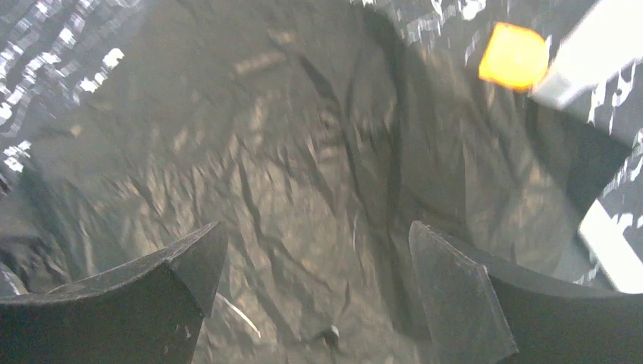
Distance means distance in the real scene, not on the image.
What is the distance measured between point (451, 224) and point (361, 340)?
16.0cm

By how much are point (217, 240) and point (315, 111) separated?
0.243 metres

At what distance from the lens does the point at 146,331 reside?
0.086 m

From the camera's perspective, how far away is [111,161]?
410 mm

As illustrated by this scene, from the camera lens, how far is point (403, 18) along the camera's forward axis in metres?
0.365

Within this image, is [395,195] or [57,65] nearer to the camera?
[395,195]

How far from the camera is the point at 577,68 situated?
19.8 cm

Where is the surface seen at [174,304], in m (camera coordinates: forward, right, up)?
(0.101, -0.046, -0.037)

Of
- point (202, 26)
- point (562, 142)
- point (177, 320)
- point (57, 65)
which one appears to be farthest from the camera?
point (57, 65)

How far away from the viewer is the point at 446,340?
10.7 cm

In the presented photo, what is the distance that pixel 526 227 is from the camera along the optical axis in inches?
9.29

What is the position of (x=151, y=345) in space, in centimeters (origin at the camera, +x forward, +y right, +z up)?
(8.9, -4.7, -4.4)

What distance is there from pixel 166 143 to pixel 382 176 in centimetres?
26.2

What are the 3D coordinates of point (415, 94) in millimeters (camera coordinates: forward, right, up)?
(238, 67, 66)

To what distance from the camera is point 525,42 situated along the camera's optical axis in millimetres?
317

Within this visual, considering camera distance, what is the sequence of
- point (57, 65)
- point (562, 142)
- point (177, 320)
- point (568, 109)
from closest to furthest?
point (177, 320) < point (562, 142) < point (568, 109) < point (57, 65)

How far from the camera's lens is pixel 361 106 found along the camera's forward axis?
317mm

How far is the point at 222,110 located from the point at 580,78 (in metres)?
0.333

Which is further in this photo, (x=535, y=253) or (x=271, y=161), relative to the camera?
(x=271, y=161)

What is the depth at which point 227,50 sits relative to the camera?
0.396 m

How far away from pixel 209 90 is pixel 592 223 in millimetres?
417

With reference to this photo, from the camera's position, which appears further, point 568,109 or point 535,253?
point 568,109

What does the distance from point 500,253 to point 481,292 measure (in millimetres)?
189
